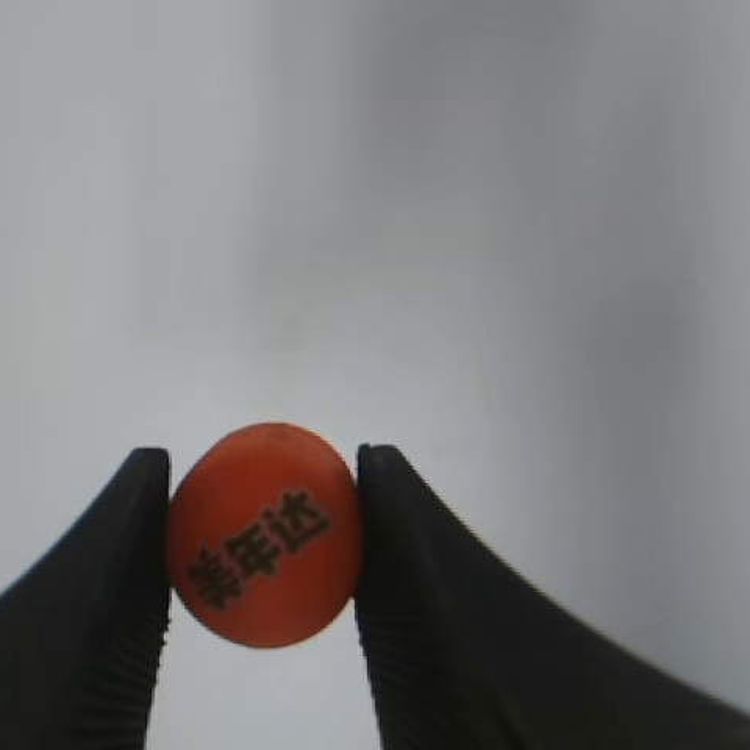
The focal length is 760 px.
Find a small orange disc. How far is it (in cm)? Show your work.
Pixel: (264, 514)
Edges: (264, 424), (264, 646)
Size in the image = 646 - 424 = 222 px
Real size ≈ 3.1 cm
Distance = focal length · real size / size in the image = 760 · 3.1 / 222 = 10.6 cm
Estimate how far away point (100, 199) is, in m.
0.213
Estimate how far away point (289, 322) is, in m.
0.210
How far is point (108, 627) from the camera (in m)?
0.075
